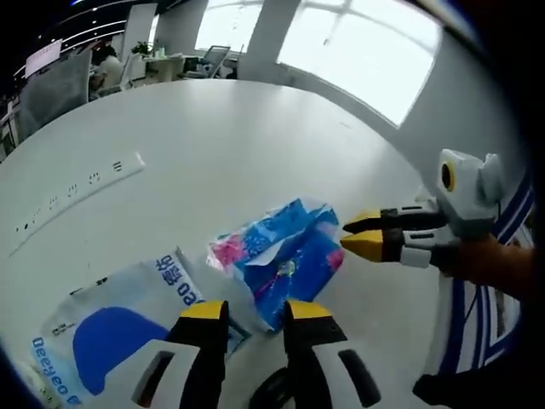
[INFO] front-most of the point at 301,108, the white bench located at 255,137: The white bench located at 255,137.
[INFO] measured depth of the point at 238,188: 24 cm.
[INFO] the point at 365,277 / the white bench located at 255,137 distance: 31 cm.
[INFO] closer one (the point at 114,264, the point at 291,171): The point at 114,264.
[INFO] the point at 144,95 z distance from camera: 39 cm.
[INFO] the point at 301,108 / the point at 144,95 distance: 54 cm.
